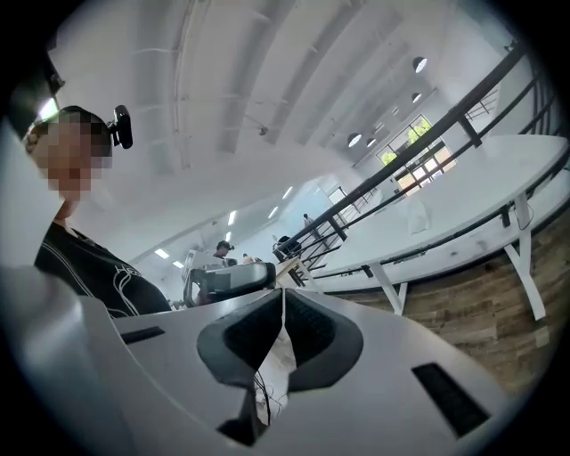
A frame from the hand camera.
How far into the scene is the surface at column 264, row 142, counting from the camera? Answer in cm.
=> 375.4 cm
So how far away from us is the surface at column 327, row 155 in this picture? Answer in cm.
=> 565.5 cm
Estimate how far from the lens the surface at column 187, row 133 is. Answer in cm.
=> 177.9 cm
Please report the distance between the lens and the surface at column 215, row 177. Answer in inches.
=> 112.2 in
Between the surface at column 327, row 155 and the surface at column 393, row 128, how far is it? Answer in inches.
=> 132.4 in
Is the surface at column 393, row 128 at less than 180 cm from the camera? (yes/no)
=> no
